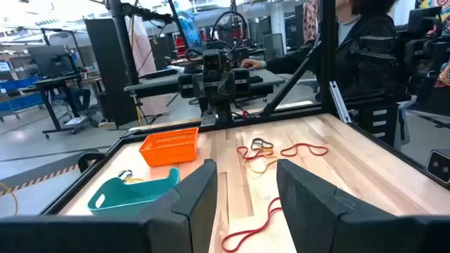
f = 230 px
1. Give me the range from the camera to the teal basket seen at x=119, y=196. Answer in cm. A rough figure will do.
around 46 cm
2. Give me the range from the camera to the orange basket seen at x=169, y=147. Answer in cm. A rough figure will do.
around 58 cm
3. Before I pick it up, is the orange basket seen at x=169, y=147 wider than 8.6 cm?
yes
